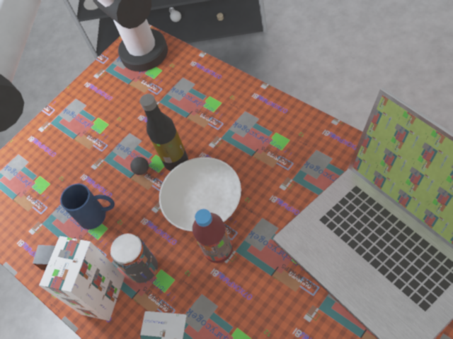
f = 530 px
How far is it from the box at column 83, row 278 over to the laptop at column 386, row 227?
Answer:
about 58.9 centimetres
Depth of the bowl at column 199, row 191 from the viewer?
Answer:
about 118.4 centimetres
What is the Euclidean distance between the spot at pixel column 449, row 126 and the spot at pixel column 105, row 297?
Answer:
about 156.2 centimetres
